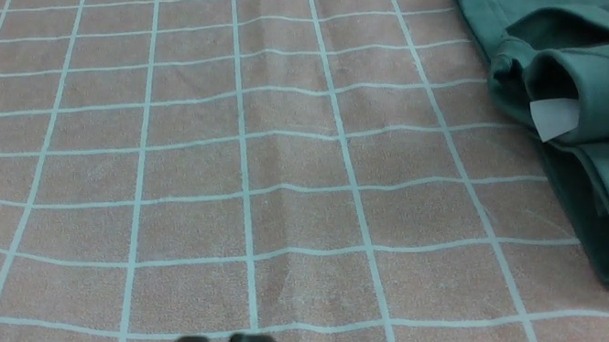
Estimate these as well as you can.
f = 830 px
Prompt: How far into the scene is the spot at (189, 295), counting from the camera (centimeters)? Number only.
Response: 30.6

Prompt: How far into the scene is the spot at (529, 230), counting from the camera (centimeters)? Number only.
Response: 33.7

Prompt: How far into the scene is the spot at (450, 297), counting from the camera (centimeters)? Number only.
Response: 30.9

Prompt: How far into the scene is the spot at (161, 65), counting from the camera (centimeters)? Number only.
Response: 44.8

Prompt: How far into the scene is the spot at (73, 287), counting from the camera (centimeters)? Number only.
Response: 30.8

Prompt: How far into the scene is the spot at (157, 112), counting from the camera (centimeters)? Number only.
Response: 41.0

